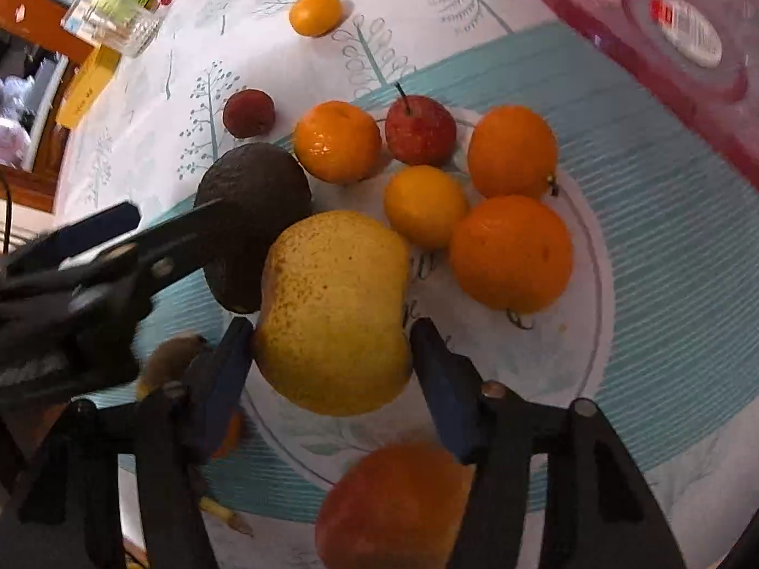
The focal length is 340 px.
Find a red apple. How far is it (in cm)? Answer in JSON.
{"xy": [419, 127], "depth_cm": 12.8}
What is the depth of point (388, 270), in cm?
11.0
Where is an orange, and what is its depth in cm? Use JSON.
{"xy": [511, 251], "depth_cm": 9.1}
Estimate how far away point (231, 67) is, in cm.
24.4
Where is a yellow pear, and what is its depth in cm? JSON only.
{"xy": [331, 344], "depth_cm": 9.8}
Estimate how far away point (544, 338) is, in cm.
11.1
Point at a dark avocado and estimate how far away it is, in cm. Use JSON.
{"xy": [259, 177], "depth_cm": 13.8}
